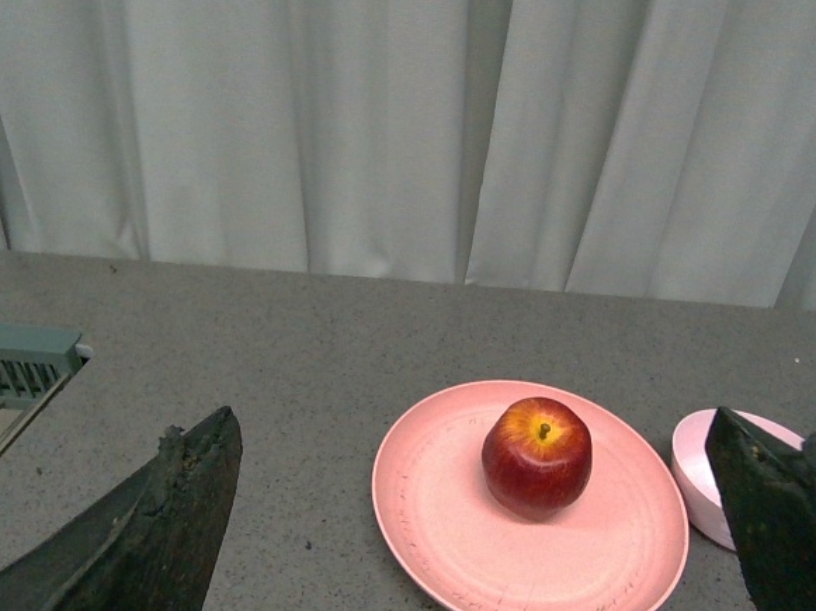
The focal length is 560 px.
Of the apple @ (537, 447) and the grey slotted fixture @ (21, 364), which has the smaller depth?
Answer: the apple
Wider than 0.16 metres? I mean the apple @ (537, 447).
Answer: no
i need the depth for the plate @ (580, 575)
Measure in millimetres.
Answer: 382 millimetres
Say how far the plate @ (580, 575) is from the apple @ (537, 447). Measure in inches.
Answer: 3.6 inches
